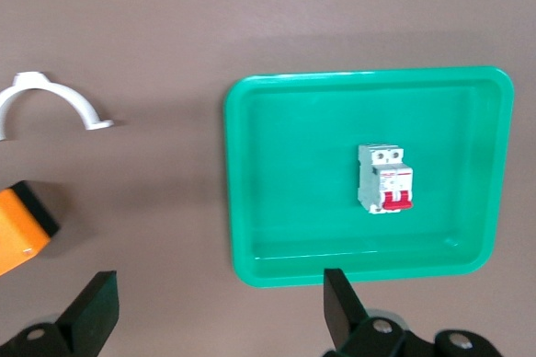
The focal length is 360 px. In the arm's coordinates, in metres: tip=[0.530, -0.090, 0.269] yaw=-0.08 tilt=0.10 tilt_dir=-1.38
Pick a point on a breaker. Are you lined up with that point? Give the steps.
Breaker: pixel (385, 191)
Where the gripper would land: (226, 152)
Gap right in the picture ≈ 0.170 m
Gap up in the picture ≈ -0.036 m
Picture right, in the arm's axes = (cos(yaw), sin(yaw)) = (cos(-0.08), sin(-0.08)) = (0.997, -0.080)
Picture up, in the arm's axes = (-sin(yaw), cos(yaw)) = (0.080, 0.997)
Move = gap right × picture right + gap up × picture up = 0.170 × (0.997, -0.080) + (-0.036) × (0.080, 0.997) = (0.167, -0.049) m
Goal = tip + move = (0.530, -0.090) + (0.167, -0.049) = (0.697, -0.139) m
Length of the move = √(0.167² + (-0.049)²) = 0.174 m
Lined up (within 0.02 m)? 0.174 ≥ 0.02, so no
